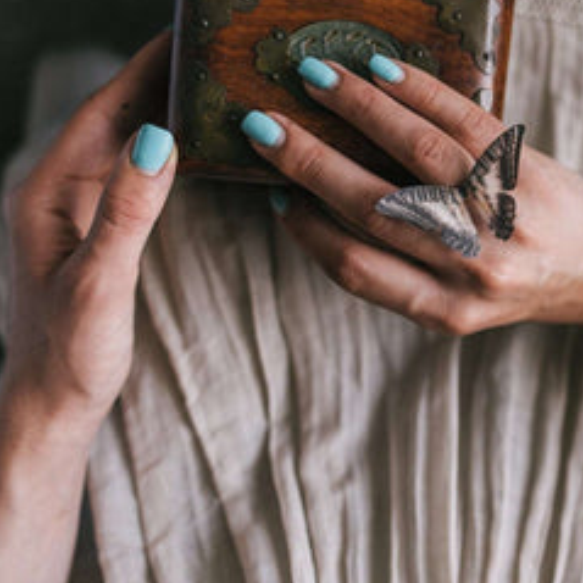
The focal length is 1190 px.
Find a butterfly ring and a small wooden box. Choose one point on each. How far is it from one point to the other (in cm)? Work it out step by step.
Butterfly ring: at (467, 196), depth ≈ 46.3 cm
Small wooden box: at (318, 20), depth ≈ 49.0 cm
Difference in the image plane ≈ 9.5 cm
Depth difference = 49.0 - 46.3 = 2.7 cm
Total distance = √(difference in the image plane² + depth difference²) = √(9.5² + 2.7²) = 9.9 cm
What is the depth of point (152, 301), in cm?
53.4
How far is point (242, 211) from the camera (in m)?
0.544
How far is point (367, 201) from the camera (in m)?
0.470
